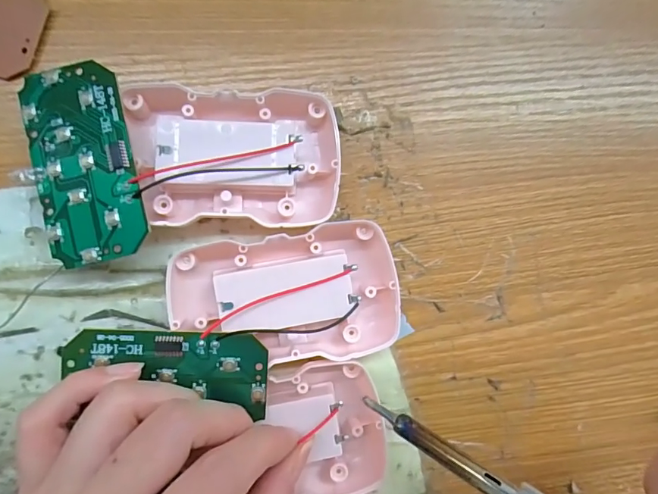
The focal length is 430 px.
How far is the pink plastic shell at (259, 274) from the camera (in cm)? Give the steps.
Edge pixels: (168, 321), (399, 280)
True size ≈ 9.5 cm
Apparent size = sqrt((399 - 168)^2 + (321 - 280)^2) = 235 px
Distance from the camera = focal length * true size / apparent size = 430 * 9.5 / 235 = 17.4 cm
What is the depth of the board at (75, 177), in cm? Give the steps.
Edge pixels: (60, 67), (103, 261)
True size ≈ 7.4 cm
Apparent size = sqrt((103 - 60)^2 + (261 - 67)^2) = 199 px
Distance from the camera = focal length * true size / apparent size = 430 * 7.4 / 199 = 16.0 cm
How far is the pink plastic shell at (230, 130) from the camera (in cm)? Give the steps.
Edge pixels: (132, 155), (341, 158)
True size ≈ 8.5 cm
Apparent size = sqrt((341 - 132)^2 + (158 - 155)^2) = 209 px
Distance from the camera = focal length * true size / apparent size = 430 * 8.5 / 209 = 17.5 cm
